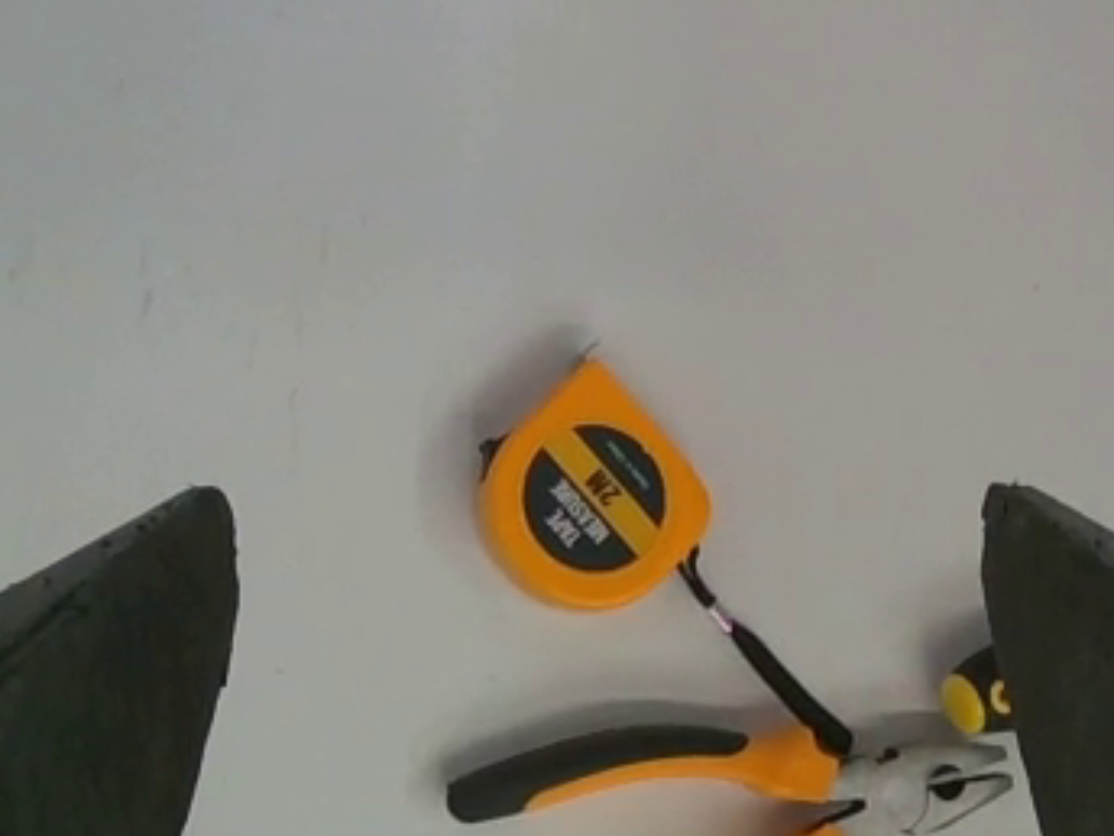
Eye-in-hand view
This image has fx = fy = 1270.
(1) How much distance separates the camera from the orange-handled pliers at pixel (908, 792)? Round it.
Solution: 36 cm
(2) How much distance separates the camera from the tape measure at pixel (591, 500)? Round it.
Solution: 35 cm
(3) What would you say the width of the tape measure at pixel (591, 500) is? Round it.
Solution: 6 cm
